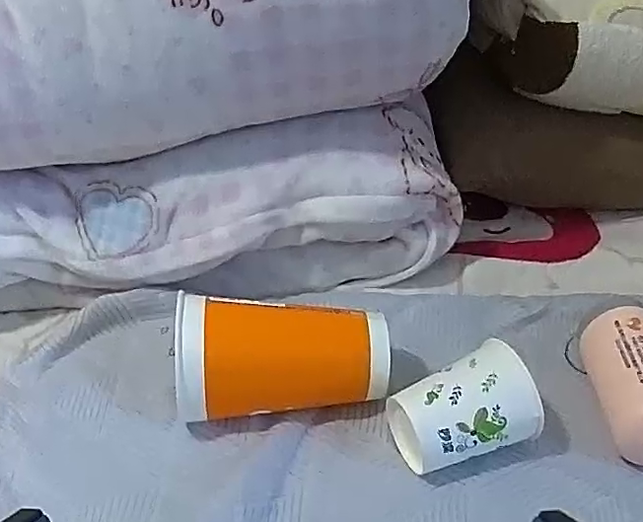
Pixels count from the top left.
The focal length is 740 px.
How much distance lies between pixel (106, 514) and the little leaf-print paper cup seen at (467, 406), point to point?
23.1cm
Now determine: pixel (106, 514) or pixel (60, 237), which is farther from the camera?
pixel (60, 237)
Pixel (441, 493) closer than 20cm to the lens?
no
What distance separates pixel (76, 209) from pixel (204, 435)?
22.0cm
